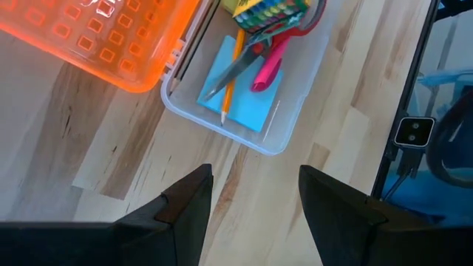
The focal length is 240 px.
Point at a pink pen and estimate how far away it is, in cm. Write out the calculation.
Pixel: (268, 72)
Endpoints: (257, 92), (288, 37)
Apparent size = sqrt((288 - 257)^2 + (92 - 37)^2) = 63 px
Real size: about 7.0 cm
Distance = focal length * real size / apparent size = 240 * 7.0 / 63 = 26.7 cm
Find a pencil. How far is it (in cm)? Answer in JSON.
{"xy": [240, 38], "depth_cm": 24.2}
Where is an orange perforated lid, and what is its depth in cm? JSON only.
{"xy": [114, 36], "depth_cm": 20.8}
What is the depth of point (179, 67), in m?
0.232
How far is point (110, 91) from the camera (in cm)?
21.2
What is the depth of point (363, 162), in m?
0.345
